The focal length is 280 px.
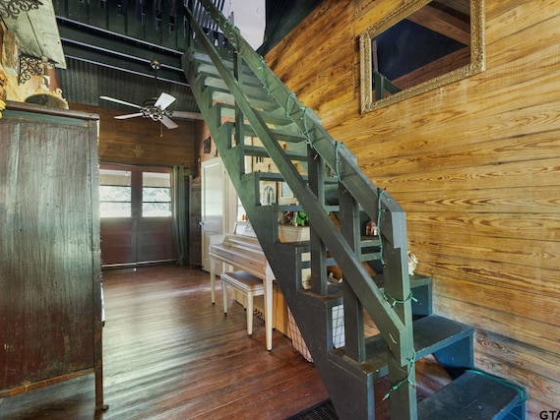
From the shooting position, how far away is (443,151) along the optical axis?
183 cm

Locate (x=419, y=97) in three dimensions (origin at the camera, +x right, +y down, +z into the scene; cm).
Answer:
(95, -77, 194)

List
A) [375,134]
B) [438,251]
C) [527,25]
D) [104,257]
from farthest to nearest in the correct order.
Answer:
[104,257] → [375,134] → [438,251] → [527,25]

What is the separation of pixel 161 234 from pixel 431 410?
262 inches

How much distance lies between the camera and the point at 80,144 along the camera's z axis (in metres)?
1.66

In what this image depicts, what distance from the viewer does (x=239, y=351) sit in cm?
252

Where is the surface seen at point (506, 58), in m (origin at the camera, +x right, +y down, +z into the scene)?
(1.22, -0.82, 1.55)

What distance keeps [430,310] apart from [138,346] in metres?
2.52

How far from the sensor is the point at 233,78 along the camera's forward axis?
2131mm

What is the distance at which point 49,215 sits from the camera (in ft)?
5.21

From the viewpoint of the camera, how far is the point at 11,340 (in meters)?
1.50

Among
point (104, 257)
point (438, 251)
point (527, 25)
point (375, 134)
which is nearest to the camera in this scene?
point (527, 25)

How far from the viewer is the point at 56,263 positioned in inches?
63.3

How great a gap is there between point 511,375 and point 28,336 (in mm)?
2682

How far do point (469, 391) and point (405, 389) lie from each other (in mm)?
716

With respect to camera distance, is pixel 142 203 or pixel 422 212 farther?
pixel 142 203

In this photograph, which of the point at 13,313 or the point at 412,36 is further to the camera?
the point at 412,36

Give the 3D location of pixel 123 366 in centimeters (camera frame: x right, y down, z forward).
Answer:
(-129, 128, 227)

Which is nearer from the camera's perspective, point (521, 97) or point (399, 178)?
point (521, 97)

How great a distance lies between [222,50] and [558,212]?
3896 millimetres

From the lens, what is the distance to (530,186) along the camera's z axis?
147cm

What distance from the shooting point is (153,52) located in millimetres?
3687

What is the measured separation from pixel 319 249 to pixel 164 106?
3.54 meters
